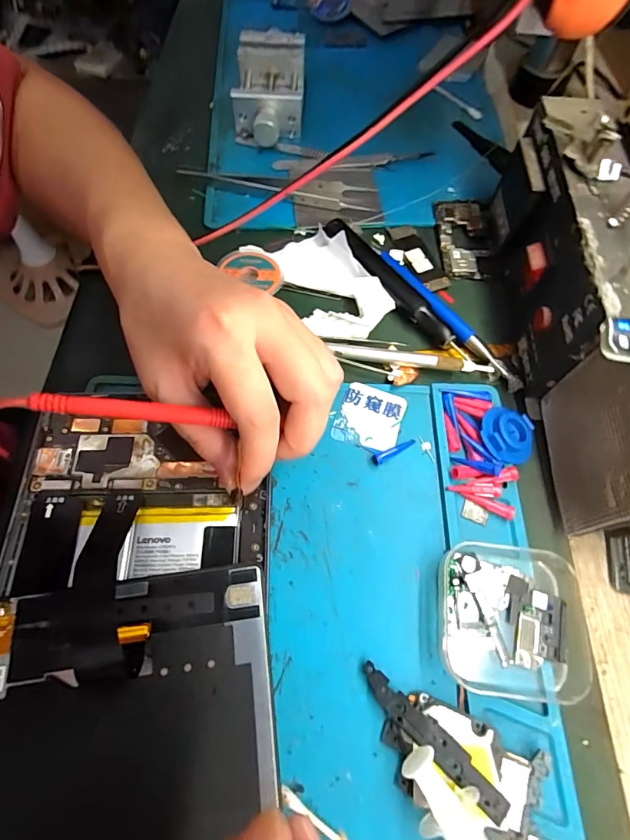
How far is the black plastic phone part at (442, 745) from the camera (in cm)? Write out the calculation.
Edge pixels: (363, 674), (510, 805)
Actual size ≈ 8.2 cm
Size in pixels = √((510 - 363)² + (805 - 674)²) = 197 px
Focal length ≈ 430 px
Distance = focal length · actual size / size in pixels = 430 · 8.2 / 197 = 17.9 cm
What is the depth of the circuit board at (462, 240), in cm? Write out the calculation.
Edge pixels: (462, 201), (462, 278)
Actual size ≈ 5.6 cm
Size in pixels = 278 - 201 = 77 px
Distance = focal length · actual size / size in pixels = 430 · 5.6 / 77 = 31.3 cm
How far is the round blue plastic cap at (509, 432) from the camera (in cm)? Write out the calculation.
Edge pixels: (504, 407), (504, 465)
Actual size ≈ 3.3 cm
Size in pixels = 465 - 407 = 58 px
Distance = focal length · actual size / size in pixels = 430 · 3.3 / 58 = 24.5 cm
